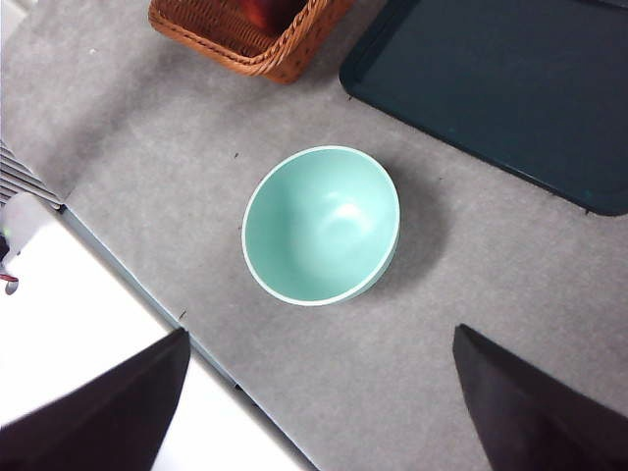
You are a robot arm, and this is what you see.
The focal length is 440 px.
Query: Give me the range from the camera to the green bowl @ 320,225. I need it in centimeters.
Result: roughly 36.8 cm
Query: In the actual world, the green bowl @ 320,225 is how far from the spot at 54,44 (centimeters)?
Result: roughly 50.7 cm
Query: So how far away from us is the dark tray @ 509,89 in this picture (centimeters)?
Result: roughly 35.1 cm
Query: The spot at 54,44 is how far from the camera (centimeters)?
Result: roughly 60.9 cm
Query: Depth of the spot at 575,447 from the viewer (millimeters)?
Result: roughly 72 mm
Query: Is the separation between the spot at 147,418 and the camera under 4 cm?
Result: no
